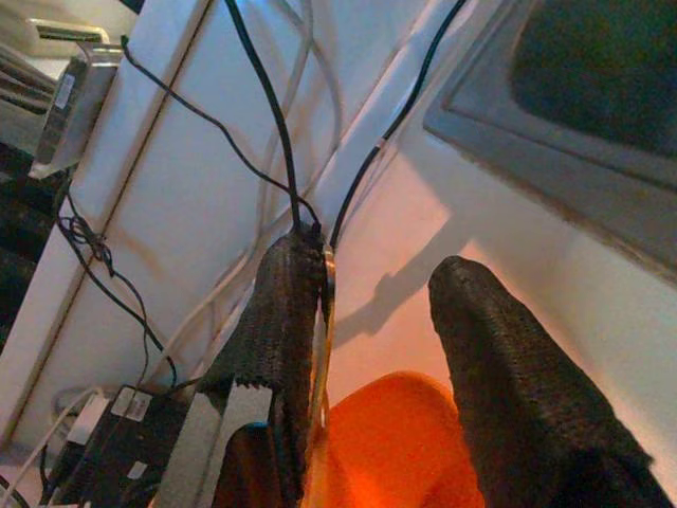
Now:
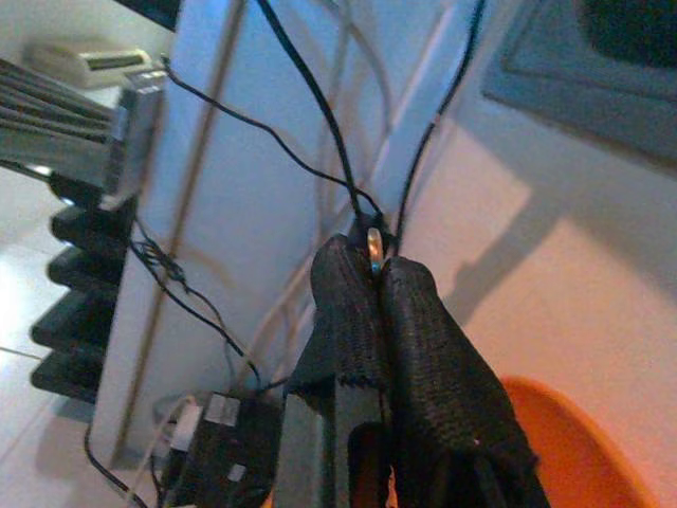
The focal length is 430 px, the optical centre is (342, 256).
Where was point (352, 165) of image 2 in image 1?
[297, 174]
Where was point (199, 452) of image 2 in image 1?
[98, 447]
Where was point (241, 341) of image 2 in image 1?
[162, 335]
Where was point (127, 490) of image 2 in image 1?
[8, 487]
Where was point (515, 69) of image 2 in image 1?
[452, 109]
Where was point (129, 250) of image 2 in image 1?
[55, 225]
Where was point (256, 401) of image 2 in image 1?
[169, 398]
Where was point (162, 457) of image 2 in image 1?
[55, 452]
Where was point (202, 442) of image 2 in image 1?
[104, 437]
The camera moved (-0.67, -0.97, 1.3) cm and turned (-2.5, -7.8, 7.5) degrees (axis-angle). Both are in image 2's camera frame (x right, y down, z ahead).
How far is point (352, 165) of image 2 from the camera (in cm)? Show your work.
In image 1: (297, 174)
Lens distortion: small
Without the rotation = (297, 174) rotated by (2.5, 7.8, -7.5) degrees = (344, 158)
Parallax in x = 344 - 352 = -8 px, too small to triangulate
Depth ~ 39.0 cm
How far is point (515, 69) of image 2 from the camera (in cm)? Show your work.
In image 1: (452, 109)
Lens distortion: small
Without the rotation = (452, 109) rotated by (2.5, 7.8, -7.5) degrees = (496, 63)
Parallax in x = 496 - 515 = -19 px
Pixels from centre = 496 - 342 = 154 px
Depth = (focal length * move right - pixels from centre * move ahead) / parallax = (430 * (-0.67) - 154 * 1.3) / (-19) = (-288.1 - 200.2) / (-19) = -488.3 / (-19) = 25.7 cm
